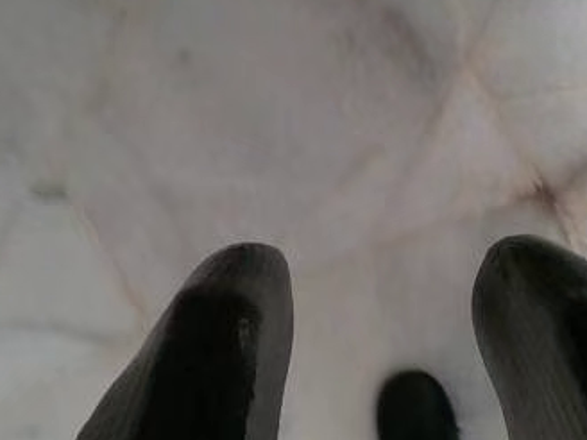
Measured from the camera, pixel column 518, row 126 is 66.7 centimeters away.
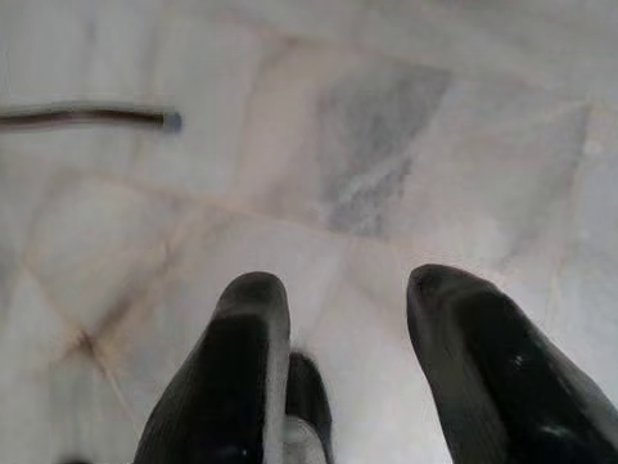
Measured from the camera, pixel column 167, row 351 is 64.5 centimeters away.
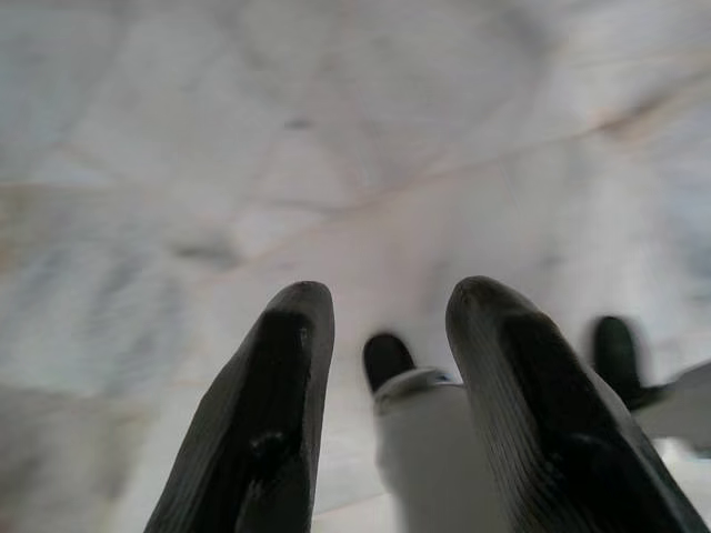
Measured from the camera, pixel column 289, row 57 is 78.3 centimeters away.
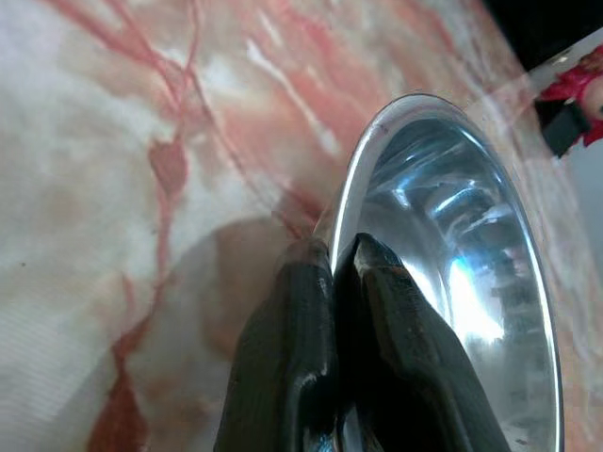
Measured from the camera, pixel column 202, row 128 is 15.3 centimeters away.
